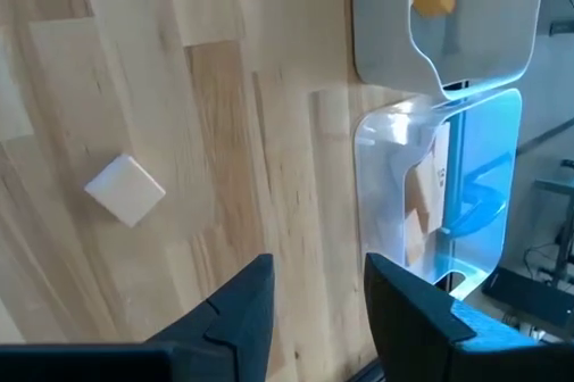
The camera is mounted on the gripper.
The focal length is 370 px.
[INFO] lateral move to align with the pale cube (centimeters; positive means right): -10.4
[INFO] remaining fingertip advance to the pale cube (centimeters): 10.4
